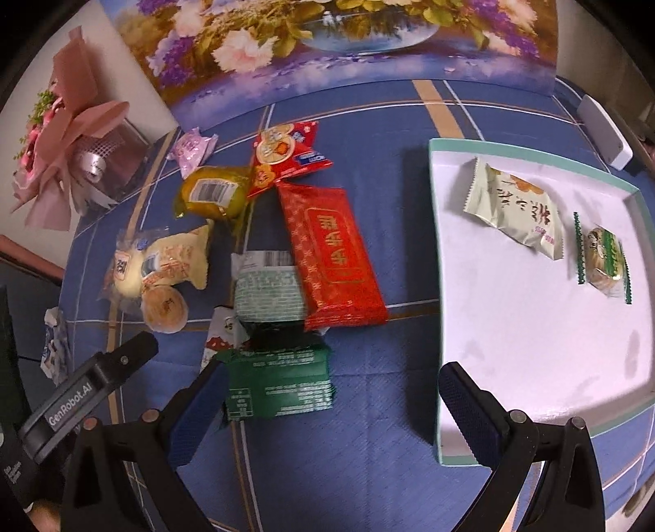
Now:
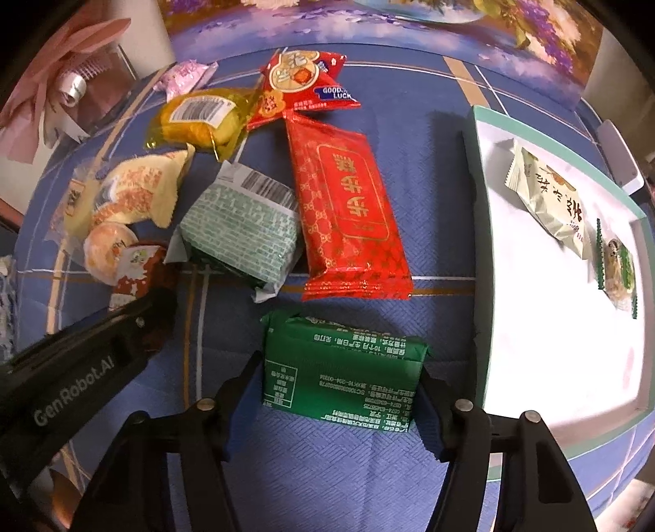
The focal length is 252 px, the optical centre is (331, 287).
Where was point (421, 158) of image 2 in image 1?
[391, 201]
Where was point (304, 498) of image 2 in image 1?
[320, 482]
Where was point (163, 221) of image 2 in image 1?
[201, 284]
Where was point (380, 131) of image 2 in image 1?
[356, 183]
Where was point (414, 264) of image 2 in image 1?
[388, 296]
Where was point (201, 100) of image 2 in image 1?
[211, 182]
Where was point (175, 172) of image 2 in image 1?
[202, 244]
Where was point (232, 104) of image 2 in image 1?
[235, 185]
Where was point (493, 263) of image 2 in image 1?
[442, 289]
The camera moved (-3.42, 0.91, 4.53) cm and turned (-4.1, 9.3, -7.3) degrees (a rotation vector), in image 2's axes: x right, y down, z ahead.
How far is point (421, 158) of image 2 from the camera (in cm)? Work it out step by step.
Same point in image 1: (391, 201)
Lens distortion: too large to triangulate
Depth ≈ 14.8 cm
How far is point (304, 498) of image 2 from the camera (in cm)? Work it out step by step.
Same point in image 1: (320, 482)
Lens distortion: too large to triangulate
Depth ≈ 10.7 cm
